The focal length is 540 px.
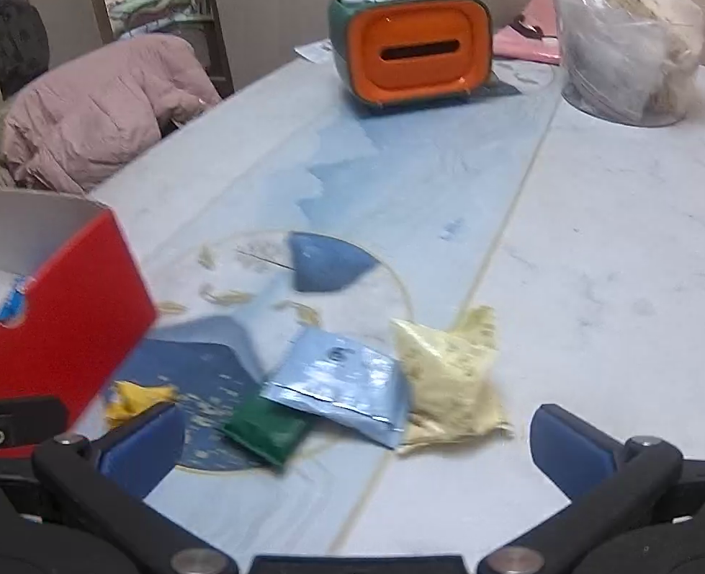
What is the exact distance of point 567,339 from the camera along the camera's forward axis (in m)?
0.35

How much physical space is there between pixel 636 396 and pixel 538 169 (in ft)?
0.95

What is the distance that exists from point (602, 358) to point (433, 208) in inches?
8.49

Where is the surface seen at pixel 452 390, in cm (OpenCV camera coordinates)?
(5.5, 5.7, 28.7)

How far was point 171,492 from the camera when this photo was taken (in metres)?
0.30

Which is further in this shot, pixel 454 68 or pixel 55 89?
pixel 55 89

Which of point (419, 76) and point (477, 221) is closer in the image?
point (477, 221)

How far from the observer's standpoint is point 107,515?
0.06 m

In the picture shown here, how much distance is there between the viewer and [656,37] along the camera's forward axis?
0.51 m

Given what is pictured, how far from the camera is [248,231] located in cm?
49.2

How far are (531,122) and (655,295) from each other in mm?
314

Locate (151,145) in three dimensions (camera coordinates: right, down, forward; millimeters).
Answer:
(-419, -294, 1036)

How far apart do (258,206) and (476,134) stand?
26.3 cm

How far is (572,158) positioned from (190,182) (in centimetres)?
42.4

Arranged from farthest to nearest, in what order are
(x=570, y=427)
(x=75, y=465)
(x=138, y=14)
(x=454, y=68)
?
1. (x=138, y=14)
2. (x=454, y=68)
3. (x=570, y=427)
4. (x=75, y=465)

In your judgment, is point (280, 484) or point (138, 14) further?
point (138, 14)

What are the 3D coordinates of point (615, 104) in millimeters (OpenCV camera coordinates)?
(324, -225, 579)

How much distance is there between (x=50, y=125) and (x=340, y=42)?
79.7 cm

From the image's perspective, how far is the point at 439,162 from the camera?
551 mm

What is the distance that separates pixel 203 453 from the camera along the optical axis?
12.52 inches

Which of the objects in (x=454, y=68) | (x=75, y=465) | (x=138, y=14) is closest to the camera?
(x=75, y=465)

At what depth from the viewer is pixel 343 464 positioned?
304 millimetres

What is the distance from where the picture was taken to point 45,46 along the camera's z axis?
167.7 cm
